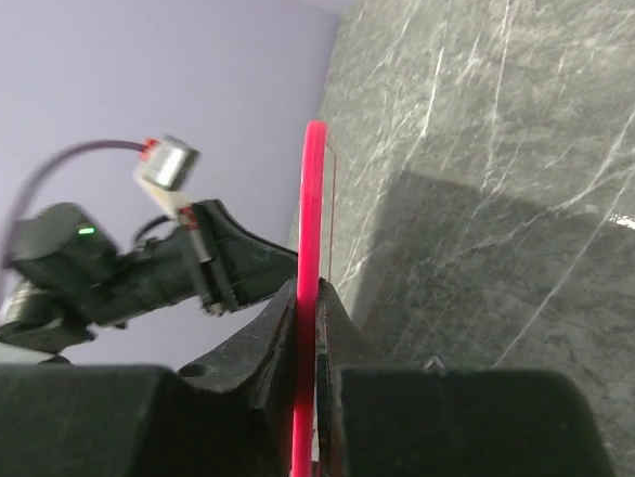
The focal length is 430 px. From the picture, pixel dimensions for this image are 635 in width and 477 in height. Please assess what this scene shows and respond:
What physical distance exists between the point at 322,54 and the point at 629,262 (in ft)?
2.642

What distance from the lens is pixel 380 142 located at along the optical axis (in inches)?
22.49

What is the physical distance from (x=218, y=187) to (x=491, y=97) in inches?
25.43

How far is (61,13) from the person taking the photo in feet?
2.518

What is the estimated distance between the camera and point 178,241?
1.194 ft

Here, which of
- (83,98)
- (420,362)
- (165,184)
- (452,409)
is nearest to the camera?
(452,409)

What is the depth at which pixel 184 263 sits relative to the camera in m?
0.367

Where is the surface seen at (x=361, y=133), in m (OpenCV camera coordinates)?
(0.066, -0.158, 0.642)

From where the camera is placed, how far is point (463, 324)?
351 mm

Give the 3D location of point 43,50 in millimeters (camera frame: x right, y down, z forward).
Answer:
(-496, -341, 769)

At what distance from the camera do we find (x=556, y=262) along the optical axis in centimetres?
27.6

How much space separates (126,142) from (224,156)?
19.2 cm

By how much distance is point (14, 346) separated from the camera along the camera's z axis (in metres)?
0.380

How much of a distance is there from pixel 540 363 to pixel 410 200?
0.775ft

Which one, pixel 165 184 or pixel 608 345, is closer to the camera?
pixel 608 345

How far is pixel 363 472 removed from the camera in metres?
0.030

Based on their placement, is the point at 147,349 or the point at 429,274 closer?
the point at 429,274

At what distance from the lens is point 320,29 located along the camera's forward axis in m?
0.898

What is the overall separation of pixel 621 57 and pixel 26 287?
0.484m

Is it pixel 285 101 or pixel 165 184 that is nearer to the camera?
pixel 165 184

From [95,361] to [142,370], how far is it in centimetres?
101.3

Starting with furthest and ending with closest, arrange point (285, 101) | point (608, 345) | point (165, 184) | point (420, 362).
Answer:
point (285, 101) > point (420, 362) > point (165, 184) > point (608, 345)

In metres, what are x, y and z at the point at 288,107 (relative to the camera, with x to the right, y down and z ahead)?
(-0.061, -0.279, 0.910)
